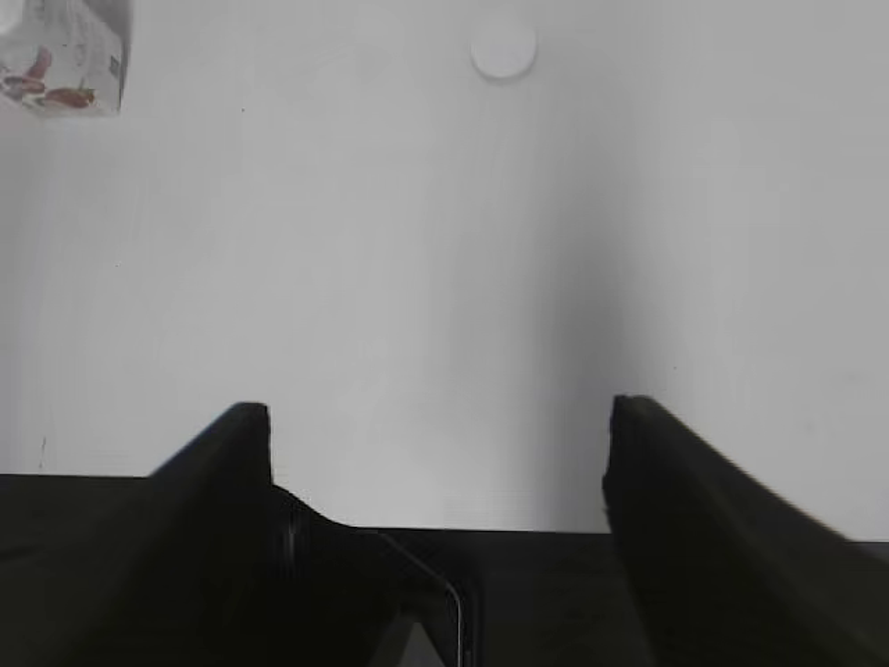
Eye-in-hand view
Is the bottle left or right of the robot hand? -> left
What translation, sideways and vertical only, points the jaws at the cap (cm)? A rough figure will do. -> right 4 centimeters, up 4 centimeters
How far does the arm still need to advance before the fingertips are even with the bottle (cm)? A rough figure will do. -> 30 centimeters
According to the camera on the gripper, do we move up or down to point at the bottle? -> up
